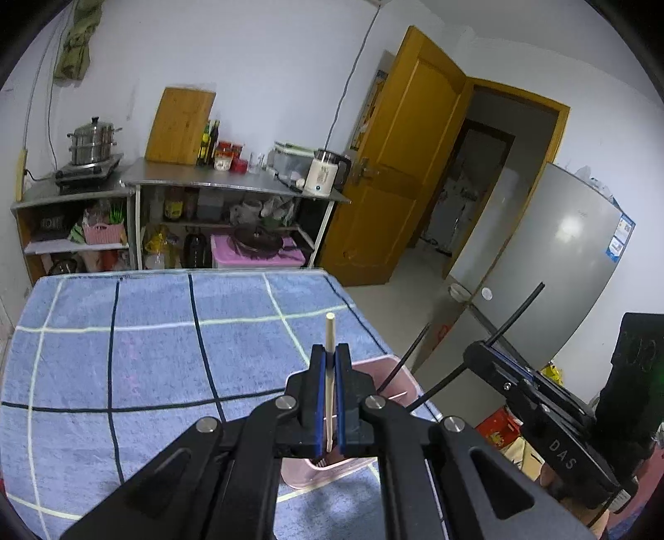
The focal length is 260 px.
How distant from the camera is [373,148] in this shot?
133.0 centimetres

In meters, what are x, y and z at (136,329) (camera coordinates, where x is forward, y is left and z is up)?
(0.337, 0.323, -0.074)

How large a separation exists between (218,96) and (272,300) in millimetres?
1294

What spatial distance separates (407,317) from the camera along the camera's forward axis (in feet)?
6.421

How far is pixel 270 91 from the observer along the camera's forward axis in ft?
3.776

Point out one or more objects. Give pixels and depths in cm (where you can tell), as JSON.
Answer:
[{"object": "steel rack", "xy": [233, 182], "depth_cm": 107.6}, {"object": "blue checked cloth", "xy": [145, 353], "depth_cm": 31.3}, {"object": "pale wooden chopstick", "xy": [329, 332]}, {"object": "pink divided holder", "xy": [392, 364]}, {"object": "grey fridge", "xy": [556, 258]}, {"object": "yellow door", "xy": [398, 165], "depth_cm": 149.5}]

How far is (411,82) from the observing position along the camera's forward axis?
1.108 meters

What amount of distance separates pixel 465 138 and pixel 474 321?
2994mm

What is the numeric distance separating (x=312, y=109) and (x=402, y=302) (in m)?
1.672

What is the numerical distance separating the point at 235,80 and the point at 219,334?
1.412m

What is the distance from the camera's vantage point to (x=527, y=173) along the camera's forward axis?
189.8cm

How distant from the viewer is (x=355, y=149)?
157.3cm

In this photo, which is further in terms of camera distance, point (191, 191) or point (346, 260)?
point (346, 260)

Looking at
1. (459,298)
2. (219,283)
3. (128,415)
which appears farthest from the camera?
(459,298)

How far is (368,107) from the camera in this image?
147.4cm

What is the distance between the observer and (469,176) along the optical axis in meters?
3.043

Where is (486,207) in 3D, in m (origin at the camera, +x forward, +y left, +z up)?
(2.421, -1.806, 0.890)

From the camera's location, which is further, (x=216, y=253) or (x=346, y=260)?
(x=346, y=260)
